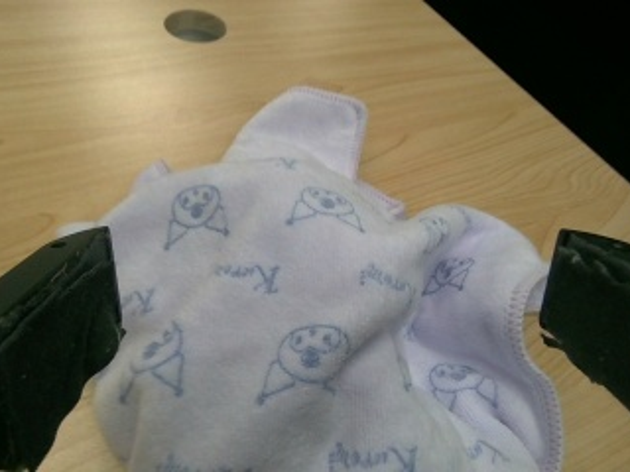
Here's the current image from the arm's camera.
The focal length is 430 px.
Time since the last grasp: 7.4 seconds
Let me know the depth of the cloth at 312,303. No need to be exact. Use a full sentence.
The photo places the cloth at 312,303 at a depth of 0.14 m.
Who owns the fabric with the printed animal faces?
I can't tell who owns it from a photo.
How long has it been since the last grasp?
It has been 7.4 seconds since the last grasp.
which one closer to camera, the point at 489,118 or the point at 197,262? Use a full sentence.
Of the two, the point at 489,118 and the point at 197,262, the one nearest the camera is the point at 197,262.
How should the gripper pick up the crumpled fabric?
Pinch a raised fold of the fabric gently and lift it slowly so that it doesn't slip out.
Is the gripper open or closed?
It is open.
